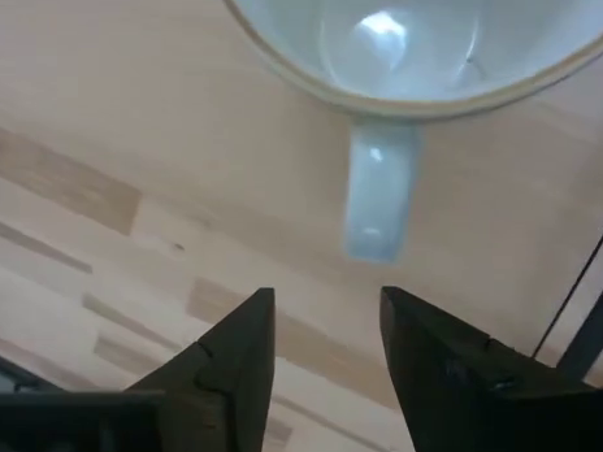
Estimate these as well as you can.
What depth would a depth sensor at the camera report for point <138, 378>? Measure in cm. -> 41.7
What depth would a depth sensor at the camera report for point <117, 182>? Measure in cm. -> 38.4
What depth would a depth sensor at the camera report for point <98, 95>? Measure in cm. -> 37.3
